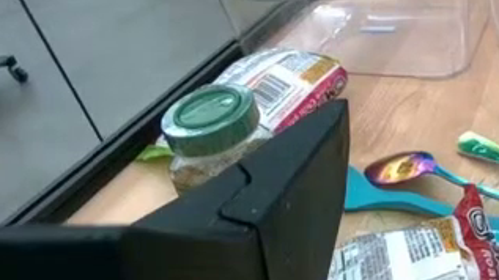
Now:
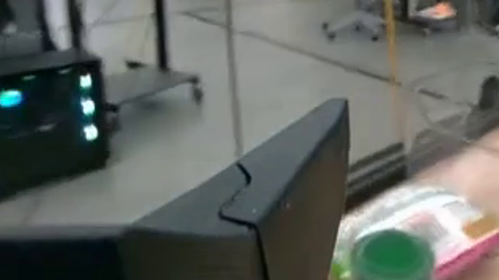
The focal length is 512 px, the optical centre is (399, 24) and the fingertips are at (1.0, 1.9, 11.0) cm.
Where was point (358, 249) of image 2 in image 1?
[171, 114]
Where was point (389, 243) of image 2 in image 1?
[204, 98]
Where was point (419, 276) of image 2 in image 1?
[238, 116]
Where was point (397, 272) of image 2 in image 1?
[213, 120]
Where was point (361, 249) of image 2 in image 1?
[175, 111]
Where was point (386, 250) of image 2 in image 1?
[201, 105]
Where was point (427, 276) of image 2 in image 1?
[248, 111]
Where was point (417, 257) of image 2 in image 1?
[235, 99]
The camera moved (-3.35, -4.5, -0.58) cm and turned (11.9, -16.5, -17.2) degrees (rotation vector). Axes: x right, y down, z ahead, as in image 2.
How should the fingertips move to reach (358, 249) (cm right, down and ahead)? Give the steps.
Match in image 1: (171, 114)
Lens distortion: small
With the camera's turn undone = (171, 114) rotated by (-11.9, 16.5, 17.2) degrees = (293, 166)
Disparity in y = 166 - 249 = -83 px
Pixels from centre = 166 - 24 = 142 px
Depth = (focal length * move down - pixels from centre * move ahead) / disparity = (512 * (-4.5) - 142 * (-0.58)) / (-83) = (-2304 - (-82.36)) / (-83) = -2221.64 / (-83) = 26.8 cm
Right of the camera = (x - centre x) * depth / focal length = (358 - 399) * 26.8 / 512 = -2.1 cm
Down from the camera = (y - centre y) * depth / focal length = (249 - 24) * 26.8 / 512 = 11.8 cm
Offset = (right, down, depth) - fingertips = (-2.1, 11.8, 26.8) - (1.0, 1.9, 11.0) = (-3.1, 9.9, 15.8) cm
Between the fingers? no
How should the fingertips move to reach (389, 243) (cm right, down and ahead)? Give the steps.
Match in image 1: (204, 98)
Lens distortion: small
With the camera's turn undone = (204, 98) rotated by (-11.9, 16.5, 17.2) degrees = (326, 162)
Disparity in y = 162 - 243 = -81 px
Pixels from centre = 162 - 24 = 138 px
Depth = (focal length * move down - pixels from centre * move ahead) / disparity = (512 * (-4.5) - 138 * (-0.58)) / (-81) = (-2304 - (-80.04)) / (-81) = -2223.96 / (-81) = 27.5 cm
Right of the camera = (x - centre x) * depth / focal length = (389 - 399) * 27.5 / 512 = -0.5 cm
Down from the camera = (y - centre y) * depth / focal length = (243 - 24) * 27.5 / 512 = 11.8 cm
Offset = (right, down, depth) - fingertips = (-0.5, 11.8, 27.5) - (1.0, 1.9, 11.0) = (-1.5, 9.9, 16.5) cm
Between the fingers? no
